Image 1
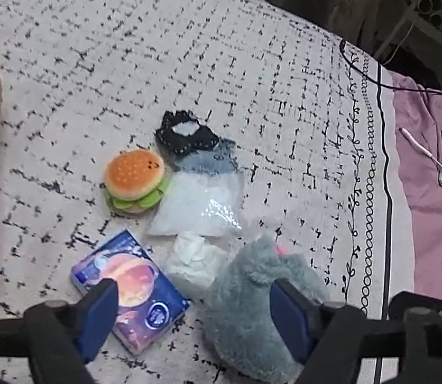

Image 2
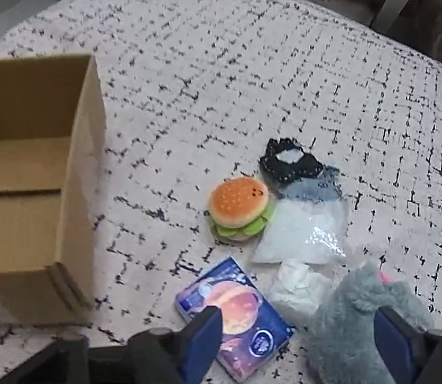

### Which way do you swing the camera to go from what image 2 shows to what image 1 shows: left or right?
Right

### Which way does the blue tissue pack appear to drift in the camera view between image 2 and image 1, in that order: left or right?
Left

